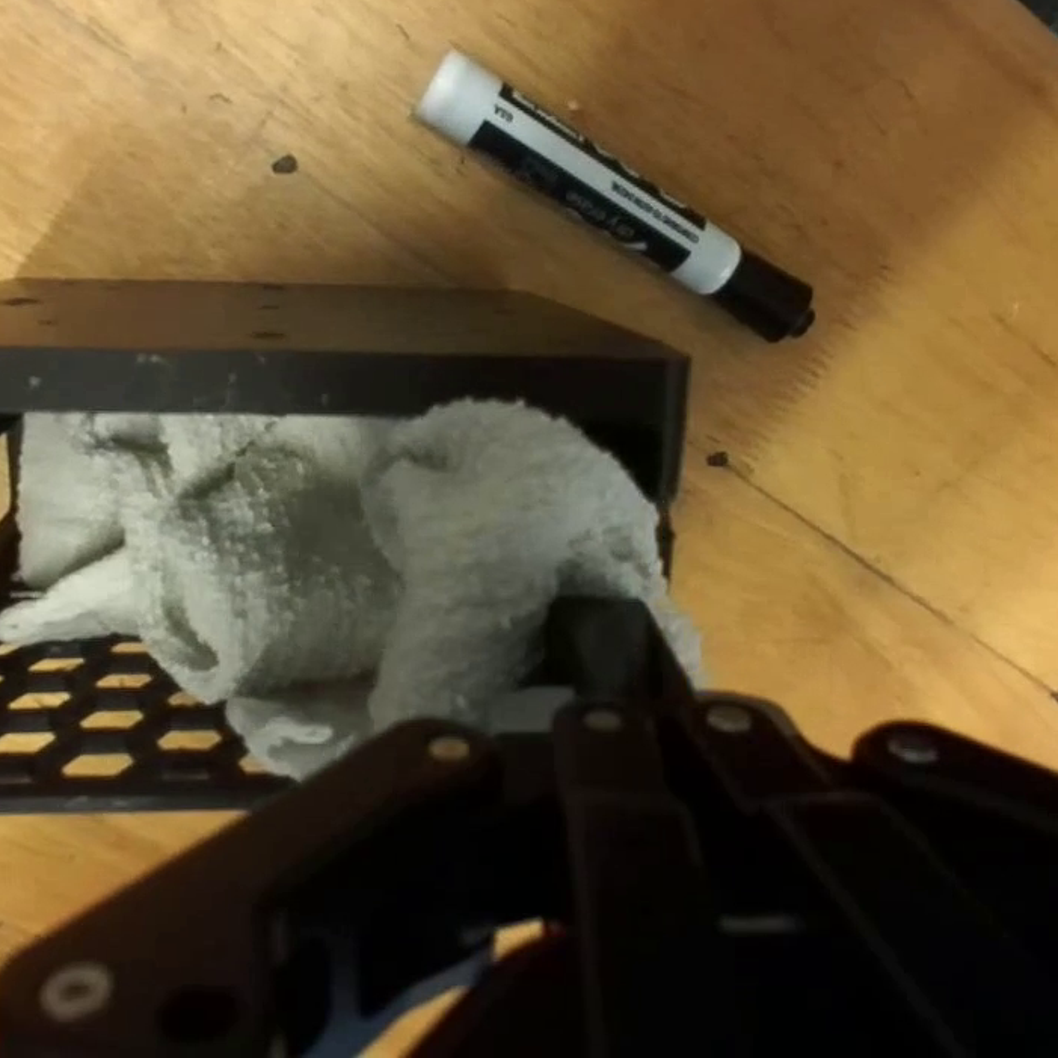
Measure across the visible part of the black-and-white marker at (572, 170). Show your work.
Physical size ≈ 11.8 cm
Opposite edges: (430, 81), (812, 322)
Size in pixels = √((812 - 430)² + (322 - 81)²) = 452 px
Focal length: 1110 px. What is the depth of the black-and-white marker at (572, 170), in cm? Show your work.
Depth = focal length · physical size / size in pixels = 1110 · 11.8 / 452 = 29.0 cm
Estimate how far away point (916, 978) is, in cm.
8.0
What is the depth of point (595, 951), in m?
0.082
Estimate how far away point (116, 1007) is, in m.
0.083
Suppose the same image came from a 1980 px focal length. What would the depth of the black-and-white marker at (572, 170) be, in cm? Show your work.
Depth = focal length · physical size / size in pixels = 1980 · 11.8 / 452 = 51.7 cm
